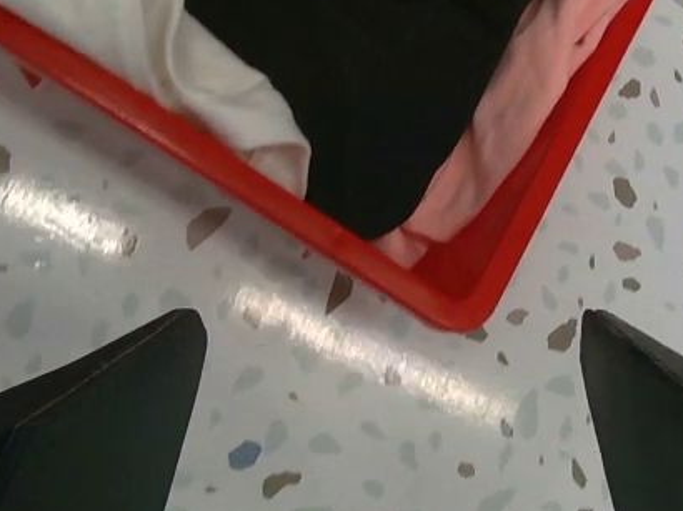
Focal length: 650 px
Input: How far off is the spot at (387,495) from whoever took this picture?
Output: 33.6 cm.
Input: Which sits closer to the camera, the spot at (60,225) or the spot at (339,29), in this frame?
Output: The spot at (339,29).
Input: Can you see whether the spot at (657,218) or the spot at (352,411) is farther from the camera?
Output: The spot at (657,218).
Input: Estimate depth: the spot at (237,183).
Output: 25.6 cm.
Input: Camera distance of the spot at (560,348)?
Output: 36.9 cm.
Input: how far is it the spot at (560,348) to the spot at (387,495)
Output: 12.8 cm.
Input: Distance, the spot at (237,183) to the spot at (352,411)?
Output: 14.1 cm.
